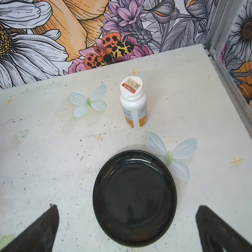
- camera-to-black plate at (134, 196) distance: 25.9 centimeters.
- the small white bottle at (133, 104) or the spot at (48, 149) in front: The small white bottle at (133, 104).
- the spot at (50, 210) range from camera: 8.5 centimeters.
